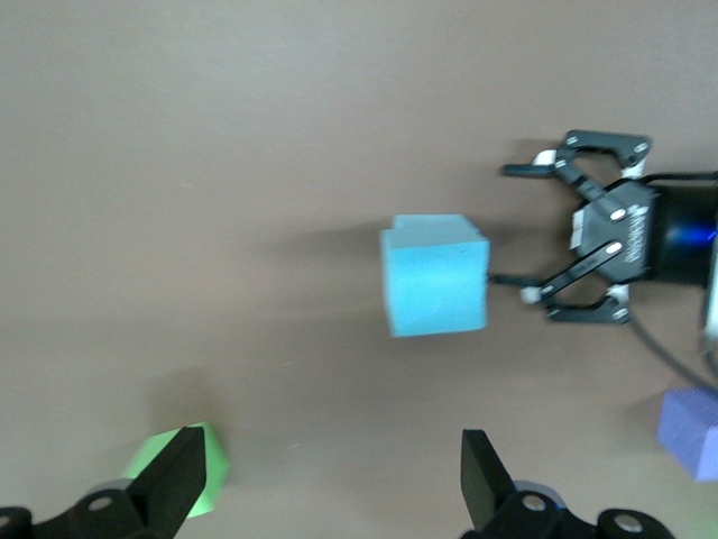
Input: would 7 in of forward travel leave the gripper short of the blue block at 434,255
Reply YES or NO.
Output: NO.
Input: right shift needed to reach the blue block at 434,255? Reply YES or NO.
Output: YES.
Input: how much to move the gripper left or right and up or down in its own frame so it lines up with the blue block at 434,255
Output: Right 2.2 in; up 2.5 in.
